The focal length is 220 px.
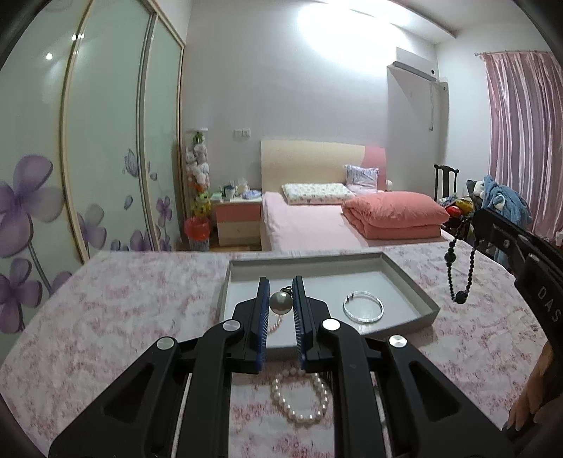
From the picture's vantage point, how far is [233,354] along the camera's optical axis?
0.06 metres

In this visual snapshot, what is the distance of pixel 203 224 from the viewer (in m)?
2.00

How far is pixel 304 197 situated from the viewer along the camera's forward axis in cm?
193.7

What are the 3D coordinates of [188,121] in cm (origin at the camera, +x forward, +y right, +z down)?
(198.4, -99.7, -116.0)

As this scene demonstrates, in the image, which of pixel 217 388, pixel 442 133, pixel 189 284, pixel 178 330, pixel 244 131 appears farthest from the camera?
pixel 442 133

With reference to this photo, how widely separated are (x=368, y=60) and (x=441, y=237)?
225.7 cm

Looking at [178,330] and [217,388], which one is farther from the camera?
[178,330]

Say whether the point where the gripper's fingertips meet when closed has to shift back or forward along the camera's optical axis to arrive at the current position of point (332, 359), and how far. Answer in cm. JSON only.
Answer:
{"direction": "back", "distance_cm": 6.7}

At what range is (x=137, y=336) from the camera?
0.796ft

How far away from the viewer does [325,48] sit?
1.84 metres

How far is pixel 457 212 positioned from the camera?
1770 mm

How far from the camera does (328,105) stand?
2121mm

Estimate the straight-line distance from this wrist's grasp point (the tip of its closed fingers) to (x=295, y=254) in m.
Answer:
0.37

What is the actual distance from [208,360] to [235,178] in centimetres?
235.3

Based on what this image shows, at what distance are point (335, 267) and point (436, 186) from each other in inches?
100.11

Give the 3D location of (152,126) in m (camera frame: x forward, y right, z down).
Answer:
(1.366, -1.024, -0.814)

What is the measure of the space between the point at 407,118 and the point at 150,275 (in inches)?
123.01

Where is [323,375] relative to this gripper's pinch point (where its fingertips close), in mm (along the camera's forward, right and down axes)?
(81, 51, 138)

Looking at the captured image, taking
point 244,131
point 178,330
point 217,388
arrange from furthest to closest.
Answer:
point 244,131 → point 178,330 → point 217,388

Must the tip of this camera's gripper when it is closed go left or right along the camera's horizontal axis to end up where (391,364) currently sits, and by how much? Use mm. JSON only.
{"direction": "right", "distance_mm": 36}

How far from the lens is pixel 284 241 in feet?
4.28

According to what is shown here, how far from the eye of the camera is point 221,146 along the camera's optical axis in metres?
2.14

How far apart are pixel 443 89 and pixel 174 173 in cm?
386.4

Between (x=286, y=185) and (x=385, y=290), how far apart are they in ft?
6.31

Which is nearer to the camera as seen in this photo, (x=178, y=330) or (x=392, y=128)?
(x=178, y=330)

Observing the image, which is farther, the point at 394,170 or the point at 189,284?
the point at 394,170

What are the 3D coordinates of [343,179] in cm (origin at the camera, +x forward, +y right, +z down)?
(235.1, 70.3, -55.8)
